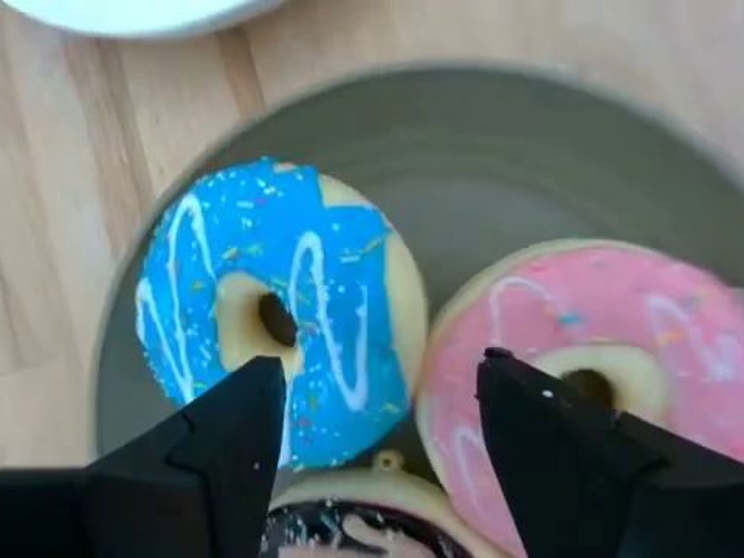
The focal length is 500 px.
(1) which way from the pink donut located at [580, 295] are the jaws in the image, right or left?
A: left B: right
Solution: A
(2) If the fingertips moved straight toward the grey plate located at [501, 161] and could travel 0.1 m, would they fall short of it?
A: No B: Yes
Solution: A
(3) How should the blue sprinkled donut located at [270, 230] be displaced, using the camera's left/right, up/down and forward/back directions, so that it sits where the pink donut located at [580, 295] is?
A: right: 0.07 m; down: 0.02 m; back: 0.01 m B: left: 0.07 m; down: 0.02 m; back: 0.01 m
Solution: A
